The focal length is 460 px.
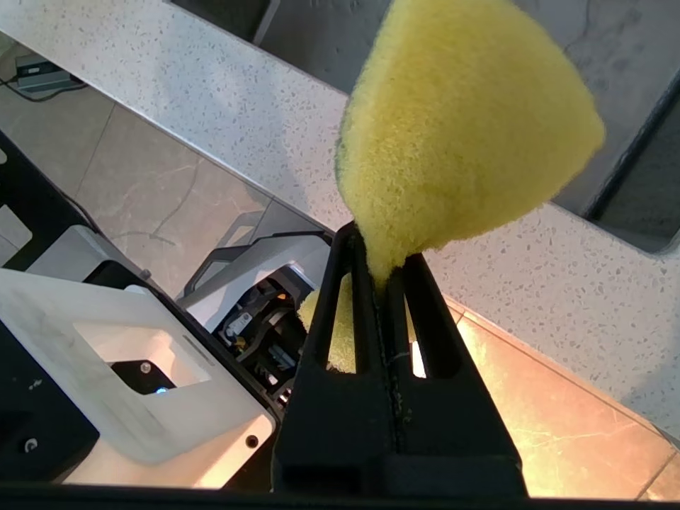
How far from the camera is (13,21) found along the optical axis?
0.446 metres

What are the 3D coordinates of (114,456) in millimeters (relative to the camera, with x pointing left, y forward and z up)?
(99, 197, -88)

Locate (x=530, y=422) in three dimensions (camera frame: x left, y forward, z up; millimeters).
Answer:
(-453, 1093, -399)

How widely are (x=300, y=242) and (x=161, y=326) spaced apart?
0.559m

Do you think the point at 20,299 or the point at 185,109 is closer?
the point at 20,299

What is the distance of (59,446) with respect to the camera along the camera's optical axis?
0.611 ft

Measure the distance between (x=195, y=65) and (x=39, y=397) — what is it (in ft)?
1.001

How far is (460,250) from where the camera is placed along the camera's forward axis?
0.350m

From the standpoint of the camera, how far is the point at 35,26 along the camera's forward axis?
1.436 ft

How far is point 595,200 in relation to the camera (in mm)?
504

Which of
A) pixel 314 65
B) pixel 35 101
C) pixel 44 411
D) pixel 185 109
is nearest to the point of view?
pixel 44 411

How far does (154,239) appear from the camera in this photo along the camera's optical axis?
52.00 inches

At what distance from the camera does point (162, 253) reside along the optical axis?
51.71 inches

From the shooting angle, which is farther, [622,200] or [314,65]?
[314,65]

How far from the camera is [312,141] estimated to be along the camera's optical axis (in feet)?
1.212

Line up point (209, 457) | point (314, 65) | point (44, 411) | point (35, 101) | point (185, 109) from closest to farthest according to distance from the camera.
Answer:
1. point (44, 411)
2. point (209, 457)
3. point (185, 109)
4. point (314, 65)
5. point (35, 101)

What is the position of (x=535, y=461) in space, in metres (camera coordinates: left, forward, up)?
(-0.470, 1.100, -0.496)

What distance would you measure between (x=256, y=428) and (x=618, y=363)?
292 millimetres

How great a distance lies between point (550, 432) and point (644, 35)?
35.73 inches

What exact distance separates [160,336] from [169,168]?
1.044 metres

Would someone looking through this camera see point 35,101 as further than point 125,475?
Yes

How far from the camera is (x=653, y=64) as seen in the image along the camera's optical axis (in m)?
0.477

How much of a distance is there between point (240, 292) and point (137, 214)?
1.973ft
